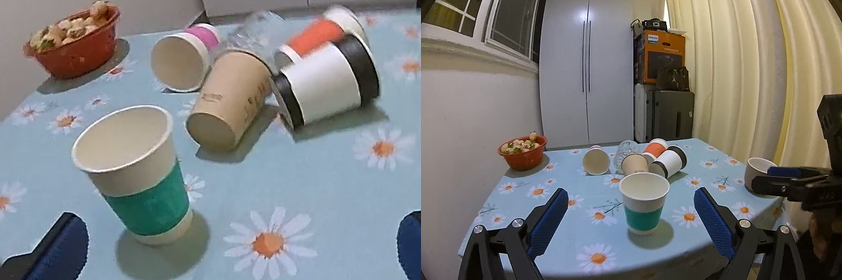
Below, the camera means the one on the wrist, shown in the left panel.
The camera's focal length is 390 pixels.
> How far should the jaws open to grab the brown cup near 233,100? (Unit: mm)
58 millimetres
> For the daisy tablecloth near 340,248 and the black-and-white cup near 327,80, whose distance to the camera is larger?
the black-and-white cup
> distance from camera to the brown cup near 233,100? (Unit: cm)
35.2 centimetres
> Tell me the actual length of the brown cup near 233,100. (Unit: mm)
105 millimetres
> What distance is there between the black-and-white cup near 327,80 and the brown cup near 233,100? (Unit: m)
0.086 metres
